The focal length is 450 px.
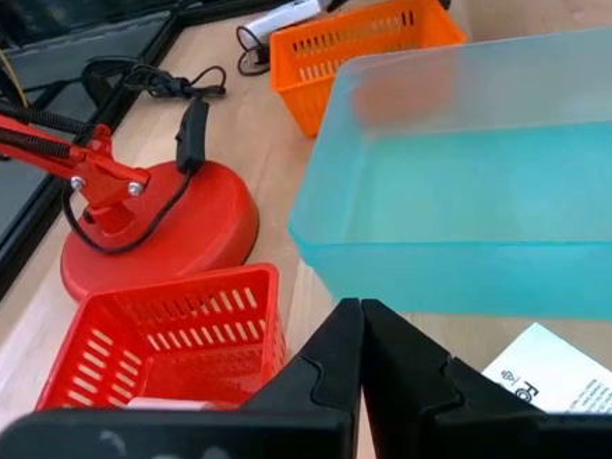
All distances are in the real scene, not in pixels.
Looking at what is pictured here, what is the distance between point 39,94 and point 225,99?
288.7cm

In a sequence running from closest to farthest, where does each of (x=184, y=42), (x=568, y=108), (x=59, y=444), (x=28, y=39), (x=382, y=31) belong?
(x=59, y=444)
(x=568, y=108)
(x=382, y=31)
(x=184, y=42)
(x=28, y=39)

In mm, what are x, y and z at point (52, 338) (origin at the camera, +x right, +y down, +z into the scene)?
(-170, 73, 304)

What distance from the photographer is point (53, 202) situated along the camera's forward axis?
0.411 metres

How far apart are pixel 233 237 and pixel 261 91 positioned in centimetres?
23.2

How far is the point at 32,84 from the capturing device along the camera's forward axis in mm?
2944

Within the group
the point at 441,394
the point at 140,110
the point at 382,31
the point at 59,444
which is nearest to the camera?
the point at 59,444

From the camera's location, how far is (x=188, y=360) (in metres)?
0.262

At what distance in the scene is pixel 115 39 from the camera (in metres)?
3.122

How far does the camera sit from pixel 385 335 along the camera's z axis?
0.277 ft

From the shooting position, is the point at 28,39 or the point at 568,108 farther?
the point at 28,39

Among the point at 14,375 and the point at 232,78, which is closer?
the point at 14,375

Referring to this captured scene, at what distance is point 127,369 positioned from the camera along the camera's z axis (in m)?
0.253

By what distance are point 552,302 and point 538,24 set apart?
33.4 cm

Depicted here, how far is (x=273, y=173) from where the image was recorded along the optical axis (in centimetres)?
37.4

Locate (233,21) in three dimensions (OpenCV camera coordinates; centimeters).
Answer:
(-9.9, -28.6, 63.2)

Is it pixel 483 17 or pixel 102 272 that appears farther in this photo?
pixel 483 17

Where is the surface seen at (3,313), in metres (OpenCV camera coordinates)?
(-0.221, 0.061, 0.332)

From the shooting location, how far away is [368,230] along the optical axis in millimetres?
301

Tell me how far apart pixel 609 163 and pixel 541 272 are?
5.71 inches

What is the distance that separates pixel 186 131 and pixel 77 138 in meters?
0.078

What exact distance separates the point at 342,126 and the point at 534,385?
0.200 m

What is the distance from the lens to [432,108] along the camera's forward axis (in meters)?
0.343
